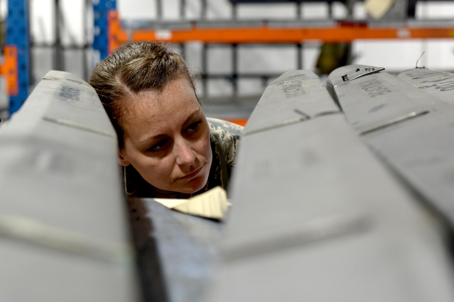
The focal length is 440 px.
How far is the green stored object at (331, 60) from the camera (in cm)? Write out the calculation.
Edge pixels: (317, 58), (348, 58)
Real size ≈ 22.2 cm
Size in pixels = 348 - 317 = 31 px
Depth = focal length · real size / size in pixels = 440 · 22.2 / 31 = 315.1 cm
